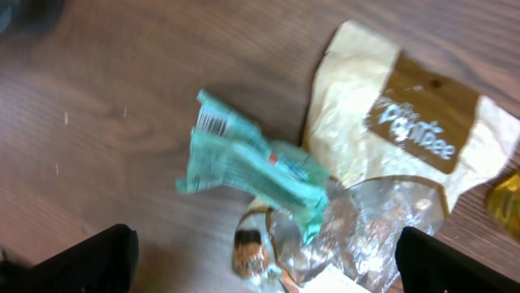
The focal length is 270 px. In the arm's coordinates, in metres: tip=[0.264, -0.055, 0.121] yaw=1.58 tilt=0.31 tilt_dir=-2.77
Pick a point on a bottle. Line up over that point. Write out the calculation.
Bottle: at (502, 203)
Going straight down, the gripper lands at: (273, 178)
Offset right in the image ≈ 0.168 m
Offset up in the image ≈ -0.021 m
Image right, in the arm's axes = (cos(yaw), sin(yaw)) = (cos(1.58), sin(1.58)) = (-0.009, 1.000)
Image up, in the arm's axes = (-sin(yaw), cos(yaw)) = (-1.000, -0.009)
Move = offset right · image right + offset up · image up = 0.168 · (-0.009, 1.000) + (-0.021) · (-1.000, -0.009) = (0.019, 0.168) m
New position = tip + move = (0.264, -0.055) + (0.019, 0.168) = (0.283, 0.113) m
Length of the move = √(0.019² + 0.168²) = 0.169 m
Lined up already (within 0.02 m)? 0.169 ≥ 0.02, so no
